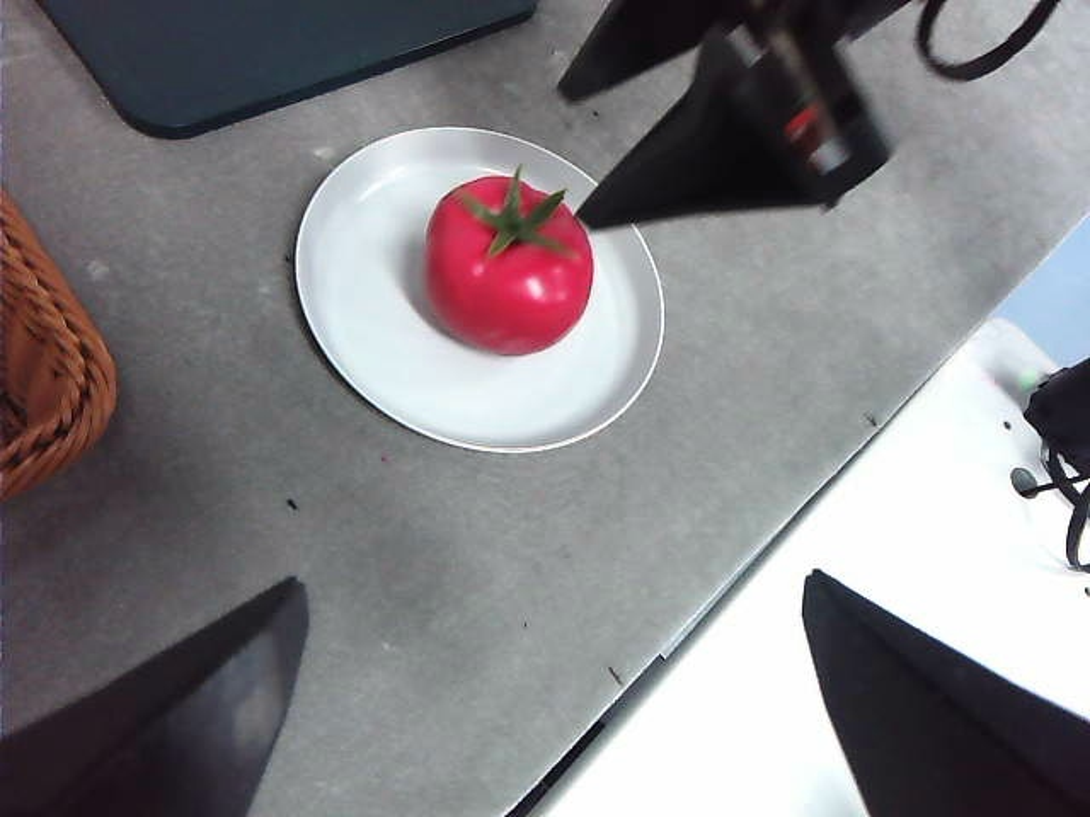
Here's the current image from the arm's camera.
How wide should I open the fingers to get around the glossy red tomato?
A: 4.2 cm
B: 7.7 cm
B: 7.7 cm
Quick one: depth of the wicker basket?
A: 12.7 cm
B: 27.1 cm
B: 27.1 cm
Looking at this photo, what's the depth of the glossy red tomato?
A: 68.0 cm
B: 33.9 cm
B: 33.9 cm
